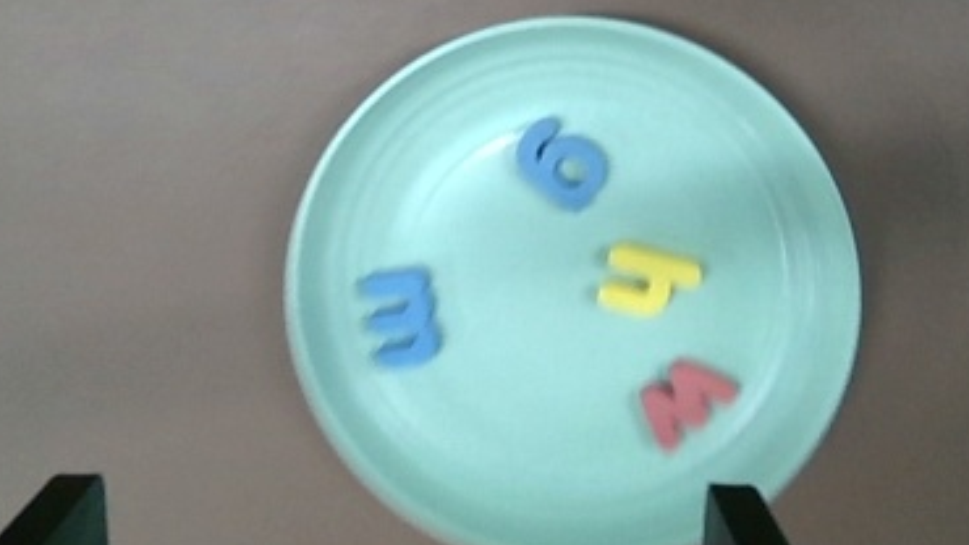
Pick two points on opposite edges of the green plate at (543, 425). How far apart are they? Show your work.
True span ≈ 19.9 cm
Opposite edges: (286, 294), (857, 294)
Span in the image = 857 - 286 = 571 px
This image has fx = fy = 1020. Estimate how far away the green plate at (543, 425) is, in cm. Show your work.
Distance = focal length · true span / span in the image = 1020 · 19.9 / 571 = 35.5 cm
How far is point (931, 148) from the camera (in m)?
0.36
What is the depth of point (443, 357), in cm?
38.3
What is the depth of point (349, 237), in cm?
37.2
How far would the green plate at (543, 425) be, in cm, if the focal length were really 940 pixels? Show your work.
Distance = focal length · true span / span in the image = 940 · 19.9 / 571 = 32.8 cm
